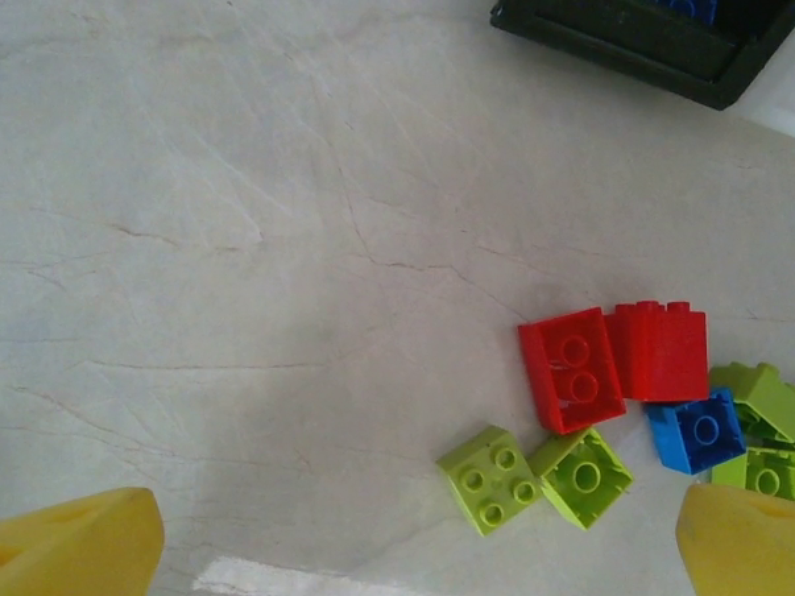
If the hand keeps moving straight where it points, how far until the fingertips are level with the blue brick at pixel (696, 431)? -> ~120 millimetres
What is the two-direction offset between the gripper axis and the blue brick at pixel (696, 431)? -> Right: 128 millimetres and down: 77 millimetres
